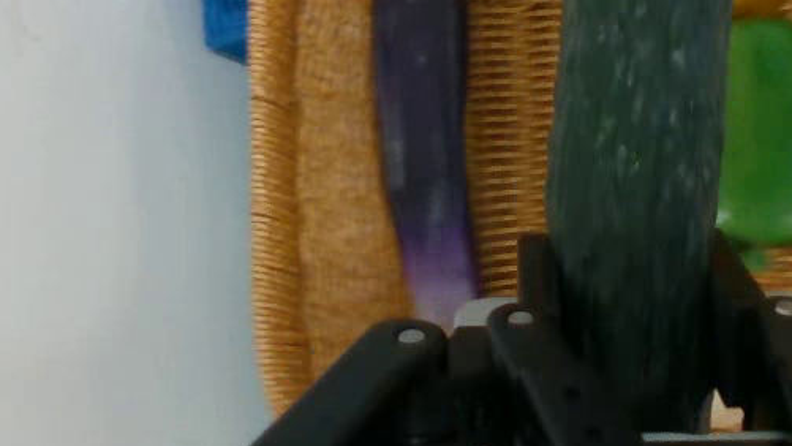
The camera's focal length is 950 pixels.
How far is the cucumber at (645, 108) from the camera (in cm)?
16.4
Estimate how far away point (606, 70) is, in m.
0.16
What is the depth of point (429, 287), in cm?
37.2
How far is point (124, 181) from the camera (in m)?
0.53
